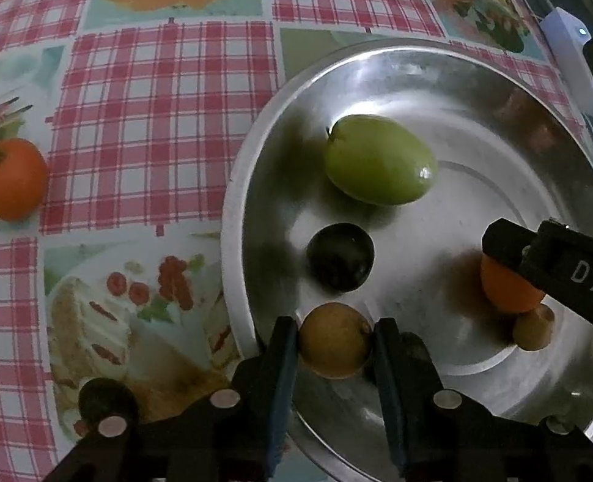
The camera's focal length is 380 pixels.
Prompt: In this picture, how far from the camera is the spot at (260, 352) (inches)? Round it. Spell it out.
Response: five inches

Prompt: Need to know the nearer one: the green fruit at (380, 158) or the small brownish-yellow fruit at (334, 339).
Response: the small brownish-yellow fruit

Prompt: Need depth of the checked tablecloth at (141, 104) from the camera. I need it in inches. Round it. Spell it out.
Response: seven inches

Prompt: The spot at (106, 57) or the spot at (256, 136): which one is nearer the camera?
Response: the spot at (256, 136)

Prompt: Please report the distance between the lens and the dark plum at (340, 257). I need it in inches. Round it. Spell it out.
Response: six inches

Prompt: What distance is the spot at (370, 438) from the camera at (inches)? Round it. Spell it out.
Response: five inches

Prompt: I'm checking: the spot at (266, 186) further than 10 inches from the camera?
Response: no

